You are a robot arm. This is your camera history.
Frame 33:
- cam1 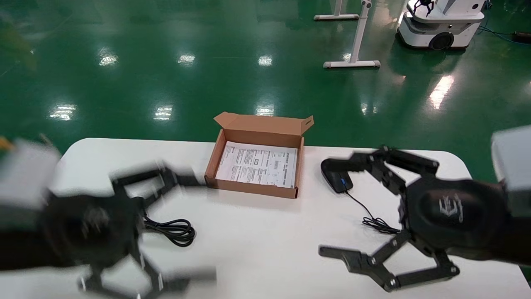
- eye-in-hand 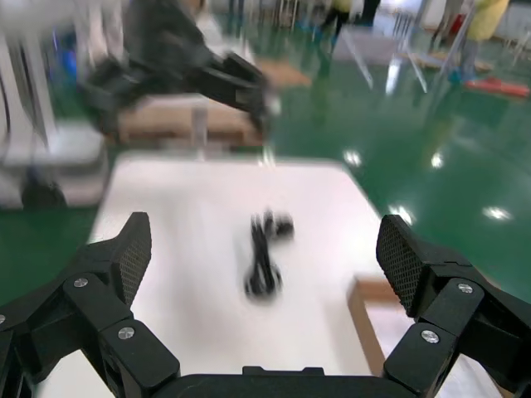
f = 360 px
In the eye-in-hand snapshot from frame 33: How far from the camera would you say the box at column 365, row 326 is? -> Somewhere near 508 mm.
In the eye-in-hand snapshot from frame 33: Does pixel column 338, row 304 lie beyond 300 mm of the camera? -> yes
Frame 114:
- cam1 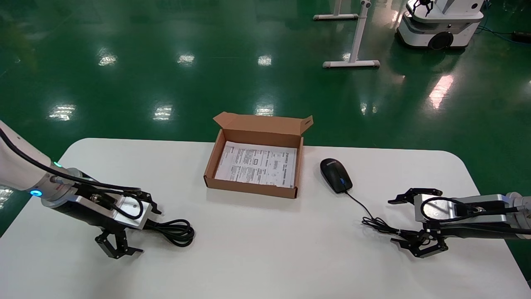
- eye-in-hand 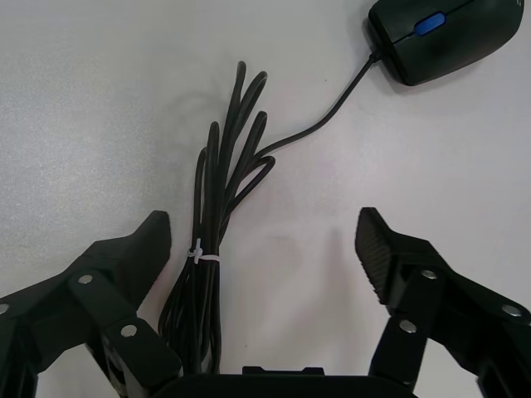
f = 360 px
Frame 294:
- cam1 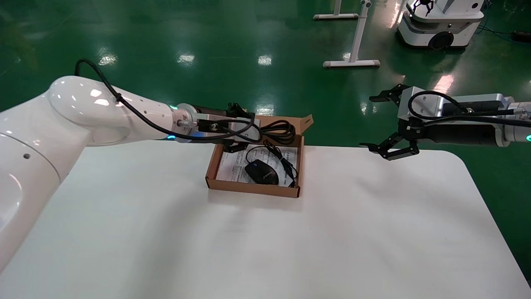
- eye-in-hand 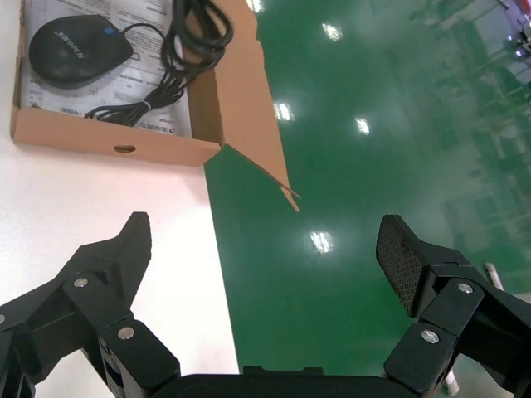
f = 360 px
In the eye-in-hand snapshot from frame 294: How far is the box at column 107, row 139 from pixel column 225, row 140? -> Around 109 mm.
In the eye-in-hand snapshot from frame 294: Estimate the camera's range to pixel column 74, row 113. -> Somewhere near 319 mm.
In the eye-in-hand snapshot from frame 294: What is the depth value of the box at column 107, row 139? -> Somewhere near 303 mm.
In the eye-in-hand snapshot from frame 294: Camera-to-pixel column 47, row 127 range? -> About 275 mm.
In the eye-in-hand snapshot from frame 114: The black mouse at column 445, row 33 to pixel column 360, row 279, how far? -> About 142 mm.
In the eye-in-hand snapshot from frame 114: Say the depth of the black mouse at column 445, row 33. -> 204 mm.
